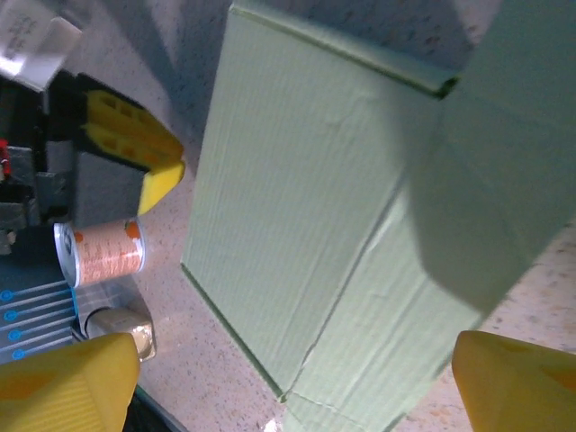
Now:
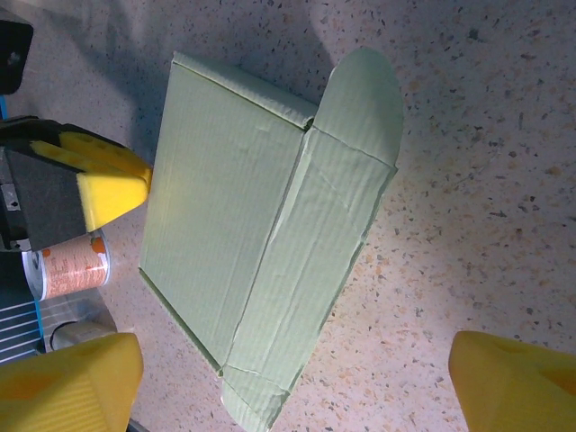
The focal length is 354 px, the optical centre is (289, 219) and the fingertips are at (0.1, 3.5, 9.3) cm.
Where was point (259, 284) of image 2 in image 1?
[346, 303]
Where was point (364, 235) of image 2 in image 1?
[531, 252]
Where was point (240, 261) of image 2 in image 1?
[319, 271]
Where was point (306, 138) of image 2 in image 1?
[442, 107]
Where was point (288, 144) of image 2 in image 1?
[408, 116]
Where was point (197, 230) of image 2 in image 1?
[259, 225]
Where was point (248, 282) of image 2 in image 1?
[330, 298]
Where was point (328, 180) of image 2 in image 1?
[477, 169]
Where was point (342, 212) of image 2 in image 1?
[497, 219]
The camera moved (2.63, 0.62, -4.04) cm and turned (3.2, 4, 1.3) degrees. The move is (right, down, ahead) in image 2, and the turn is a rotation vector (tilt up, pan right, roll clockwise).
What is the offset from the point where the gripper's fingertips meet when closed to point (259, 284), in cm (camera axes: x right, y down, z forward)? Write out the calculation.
In image 1: (346, 303)
Lens distortion: small
Without the rotation = (346, 303) rotated by (-3.2, -4, -1.3) degrees = (324, 322)
Shift in x = 324 - 259 = 65 px
Pixels from centre = 324 - 289 = 35 px
Depth = (focal length * move right - pixels from centre * move ahead) / shift = (354 * 2.63 - 35 * (-4.04)) / 65 = (931.02 - (-141.4)) / 65 = 1072.42 / 65 = 16.5 cm
Right of the camera = (x - centre x) * depth / focal length = (259 - 289) * 16.5 / 354 = -1.4 cm
Down from the camera = (y - centre y) * depth / focal length = (284 - 219) * 16.5 / 354 = 3.0 cm
From the fingertips = (right, down, depth) - fingertips = (-1.4, 3.0, 16.5) - (0.1, 3.5, 9.3) = (-1.5, -0.5, 7.2) cm
Is that point where the fingertips would close? no
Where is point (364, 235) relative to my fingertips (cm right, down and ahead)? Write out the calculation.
In image 1: (531, 252)
Lens distortion: small
Without the rotation = (531, 252) rotated by (-3.2, -4, -1.3) degrees = (499, 265)
Shift in x = 499 - 364 = 135 px
Pixels from centre = 499 - 289 = 210 px
Depth = (focal length * move right - pixels from centre * move ahead) / shift = (354 * 2.63 - 210 * (-4.04)) / 135 = (931.02 - (-848.4)) / 135 = 1779.42 / 135 = 13.2 cm
Right of the camera = (x - centre x) * depth / focal length = (364 - 289) * 13.2 / 354 = 2.8 cm
Down from the camera = (y - centre y) * depth / focal length = (235 - 219) * 13.2 / 354 = 0.6 cm
From the fingertips = (right, down, depth) - fingertips = (2.8, 0.6, 13.2) - (0.1, 3.5, 9.3) = (2.7, -2.9, 3.9) cm
Is that point where the fingertips would close? no
